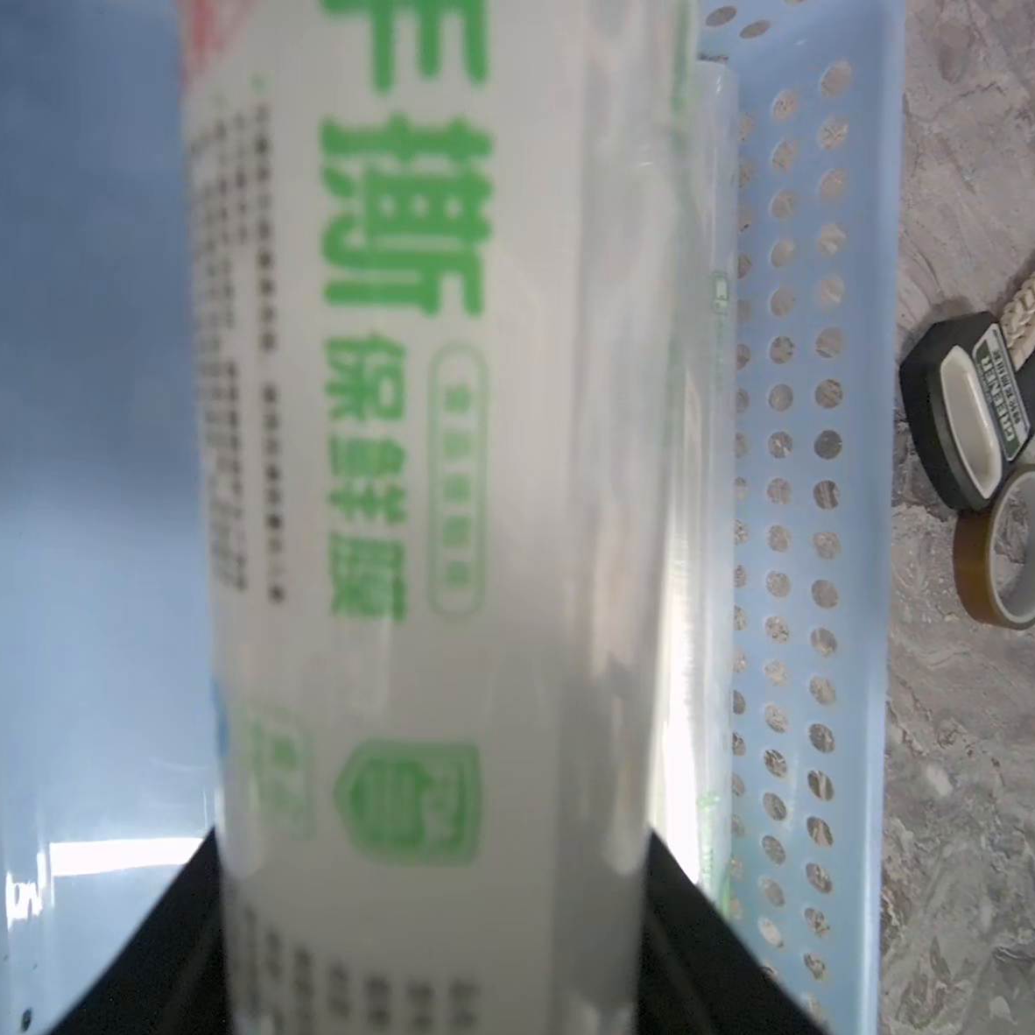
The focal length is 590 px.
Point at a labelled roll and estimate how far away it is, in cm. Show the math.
Pixel: (1012, 607)
Edges: (1010, 476), (1010, 628)
Size in pixels = 628 - 476 = 152 px
Physical size ~ 8.0 cm
Depth = focal length * physical size / size in pixels = 590 * 8.0 / 152 = 31.1 cm
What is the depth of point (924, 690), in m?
0.328
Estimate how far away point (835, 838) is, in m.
0.203
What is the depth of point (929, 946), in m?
0.345
